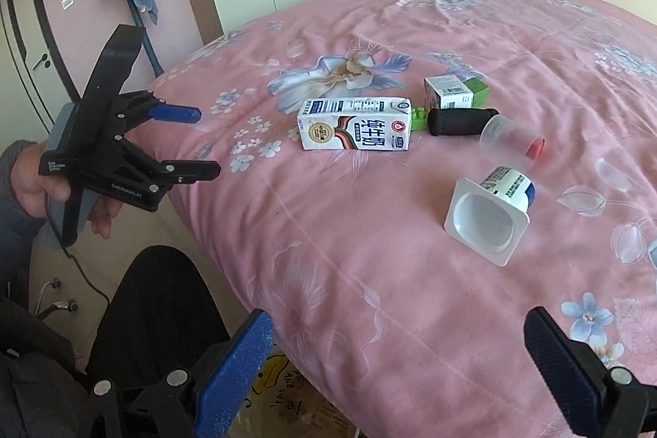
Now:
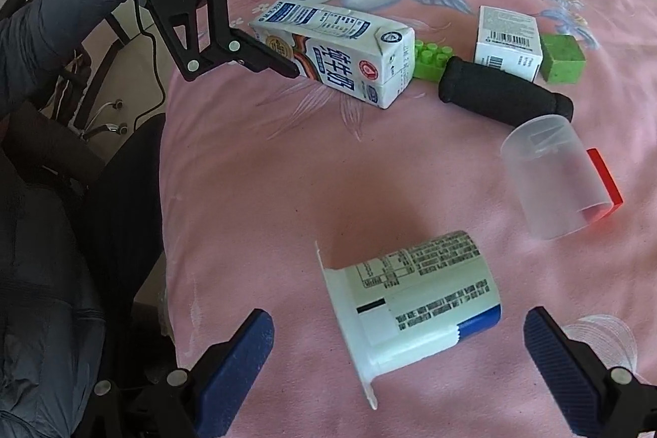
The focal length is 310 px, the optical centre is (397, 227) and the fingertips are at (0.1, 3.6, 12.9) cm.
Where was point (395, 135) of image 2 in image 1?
[424, 158]
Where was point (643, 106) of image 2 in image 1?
[526, 96]
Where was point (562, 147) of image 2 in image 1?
[505, 128]
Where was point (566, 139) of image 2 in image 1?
[506, 123]
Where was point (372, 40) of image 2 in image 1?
[393, 109]
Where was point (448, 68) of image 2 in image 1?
[432, 116]
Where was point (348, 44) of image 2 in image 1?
[381, 114]
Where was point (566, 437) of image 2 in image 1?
[601, 238]
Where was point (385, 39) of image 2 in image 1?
[401, 107]
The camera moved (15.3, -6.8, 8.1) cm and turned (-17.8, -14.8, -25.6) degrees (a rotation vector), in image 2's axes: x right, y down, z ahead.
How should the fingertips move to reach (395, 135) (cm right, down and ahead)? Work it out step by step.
Match in image 1: (424, 158)
Lens distortion: small
With the camera's turn undone = (424, 158) rotated by (17.8, 14.8, 25.6) degrees = (573, 82)
Parallax in x = 573 - 395 = 178 px
Pixels from centre = 573 - 397 = 176 px
Depth = (focal length * move right - pixels from centre * move ahead) / parallax = (310 * 15.3 - 176 * 8.1) / 178 = (4743 - 1425.6) / 178 = 3317.4 / 178 = 18.6 cm
Right of the camera: about -0.1 cm
Down from the camera: about -5.7 cm
From the fingertips = (right, down, depth) - fingertips = (-0.1, -5.7, 18.6) - (0.1, 3.6, 12.9) = (-0.2, -9.3, 5.7) cm
If I closed now, would that point be between the fingertips? no
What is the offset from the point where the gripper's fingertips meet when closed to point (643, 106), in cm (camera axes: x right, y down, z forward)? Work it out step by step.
Match in image 1: (526, 96)
Lens distortion: too large to triangulate
Depth: about 18.2 cm
Right of the camera: about 20.5 cm
Down from the camera: about -10.1 cm
From the fingertips = (right, down, depth) - fingertips = (20.5, -10.1, 18.2) - (0.1, 3.6, 12.9) = (20.4, -13.7, 5.3) cm
If I closed now, would that point be between the fingertips? no
